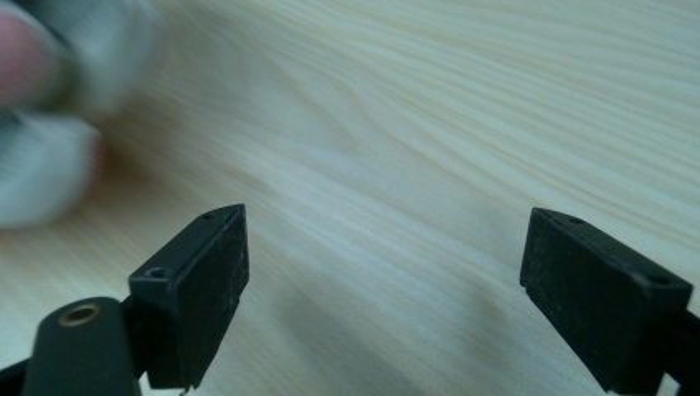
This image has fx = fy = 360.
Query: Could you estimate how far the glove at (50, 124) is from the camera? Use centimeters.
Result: 10.1 cm, roughly.
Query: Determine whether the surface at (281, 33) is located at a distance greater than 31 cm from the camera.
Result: Nope.
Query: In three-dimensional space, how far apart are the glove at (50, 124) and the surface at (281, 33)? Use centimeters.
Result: Estimated: 11.5 cm.
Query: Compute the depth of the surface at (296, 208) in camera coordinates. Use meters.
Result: Somewhere near 0.132 m.
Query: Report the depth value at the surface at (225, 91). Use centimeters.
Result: Somewhere near 16.2 cm.
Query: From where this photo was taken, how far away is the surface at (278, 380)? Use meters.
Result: 0.104 m from the camera.
